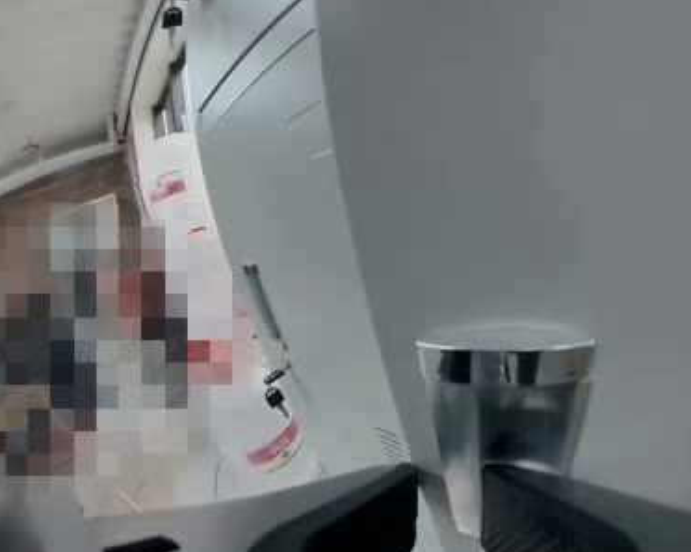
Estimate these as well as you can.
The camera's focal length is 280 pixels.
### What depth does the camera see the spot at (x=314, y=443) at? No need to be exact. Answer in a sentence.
From the lens, the spot at (x=314, y=443) is about 43 centimetres away.

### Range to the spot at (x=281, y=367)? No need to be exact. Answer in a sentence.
The range from the camera to the spot at (x=281, y=367) is 38 centimetres.

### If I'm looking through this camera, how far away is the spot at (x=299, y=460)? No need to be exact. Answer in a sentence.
From the viewpoint of this photo, the spot at (x=299, y=460) is 82 centimetres away.

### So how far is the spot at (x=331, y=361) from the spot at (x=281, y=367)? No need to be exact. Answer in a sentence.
The distance of the spot at (x=331, y=361) from the spot at (x=281, y=367) is about 13 centimetres.

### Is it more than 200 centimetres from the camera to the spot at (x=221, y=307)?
No.

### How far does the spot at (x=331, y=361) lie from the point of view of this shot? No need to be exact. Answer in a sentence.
Along the camera's viewing axis, the spot at (x=331, y=361) is 27 centimetres out.

